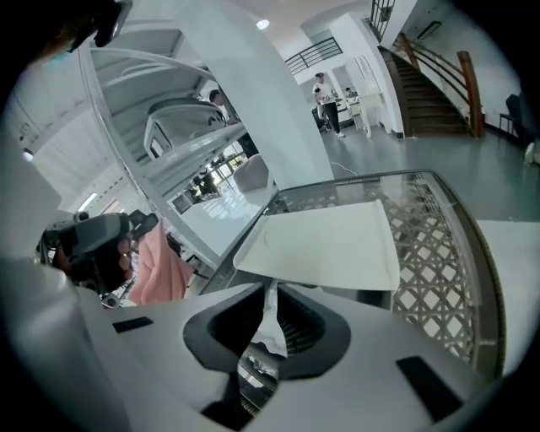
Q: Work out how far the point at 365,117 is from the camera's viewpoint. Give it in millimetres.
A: about 1530 millimeters
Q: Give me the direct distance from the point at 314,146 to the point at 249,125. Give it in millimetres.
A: about 272 millimeters
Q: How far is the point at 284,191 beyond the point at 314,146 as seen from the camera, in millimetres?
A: about 107 millimeters
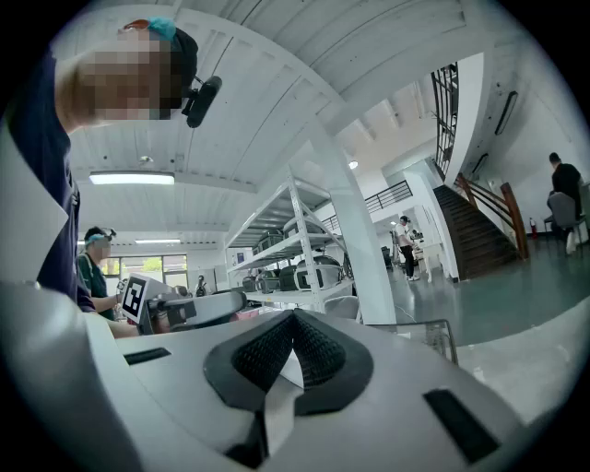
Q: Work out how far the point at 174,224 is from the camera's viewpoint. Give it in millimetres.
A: about 2563 millimeters
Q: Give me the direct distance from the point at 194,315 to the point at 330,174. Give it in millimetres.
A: about 1265 millimeters
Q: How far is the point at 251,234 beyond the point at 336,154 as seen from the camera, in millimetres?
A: about 686 millimeters
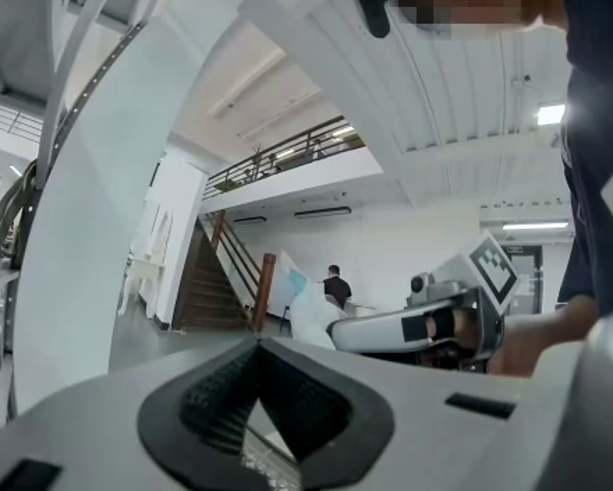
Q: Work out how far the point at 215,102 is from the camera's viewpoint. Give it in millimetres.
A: about 4493 millimeters
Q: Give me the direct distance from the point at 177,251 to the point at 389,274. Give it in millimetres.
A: about 2946 millimeters
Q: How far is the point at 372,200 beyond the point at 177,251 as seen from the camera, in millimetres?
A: about 1393 millimeters
